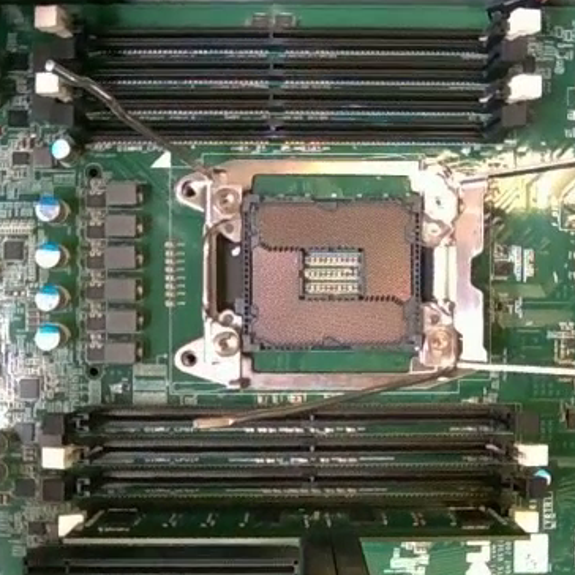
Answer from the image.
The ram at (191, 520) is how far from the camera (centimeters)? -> 19.2
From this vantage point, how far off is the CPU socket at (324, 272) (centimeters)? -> 20.7
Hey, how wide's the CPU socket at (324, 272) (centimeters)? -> 5.8
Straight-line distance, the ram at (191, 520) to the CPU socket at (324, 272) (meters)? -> 0.090
